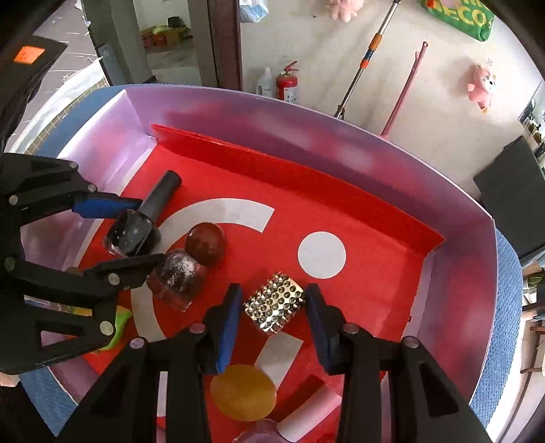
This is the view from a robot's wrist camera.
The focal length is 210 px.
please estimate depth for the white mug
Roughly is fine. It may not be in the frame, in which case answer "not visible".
not visible
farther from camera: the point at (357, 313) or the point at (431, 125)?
The point at (431, 125).
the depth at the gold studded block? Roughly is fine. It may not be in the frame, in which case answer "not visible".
11 centimeters.
